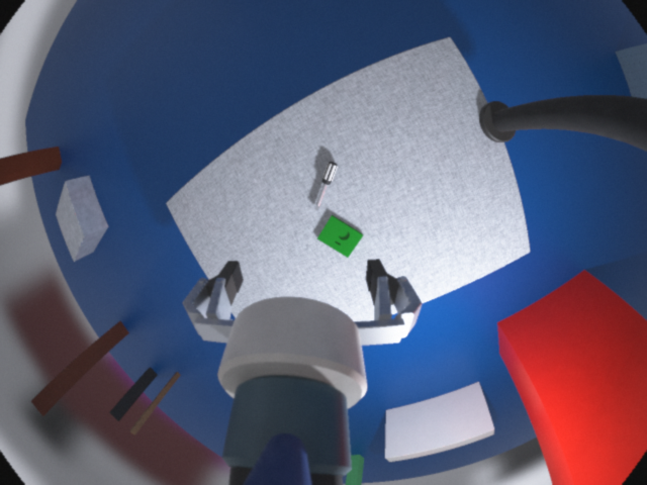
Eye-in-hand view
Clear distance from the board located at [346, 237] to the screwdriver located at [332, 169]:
2.9 cm
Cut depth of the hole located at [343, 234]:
0.4 cm
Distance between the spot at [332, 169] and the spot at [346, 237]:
14.9 cm
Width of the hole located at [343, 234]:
2.4 cm
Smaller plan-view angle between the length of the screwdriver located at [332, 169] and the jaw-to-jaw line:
69 degrees
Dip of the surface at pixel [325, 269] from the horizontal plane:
0 degrees
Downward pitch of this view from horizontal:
68 degrees
